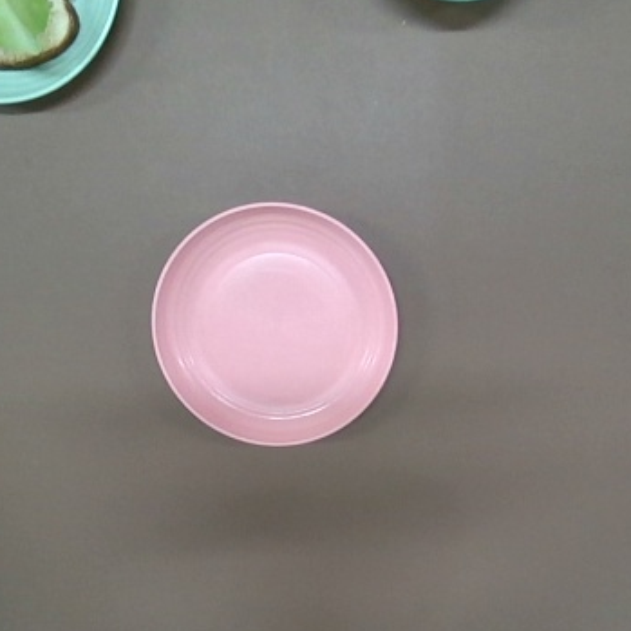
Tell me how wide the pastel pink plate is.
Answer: 197 millimetres
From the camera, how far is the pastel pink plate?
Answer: 589 millimetres
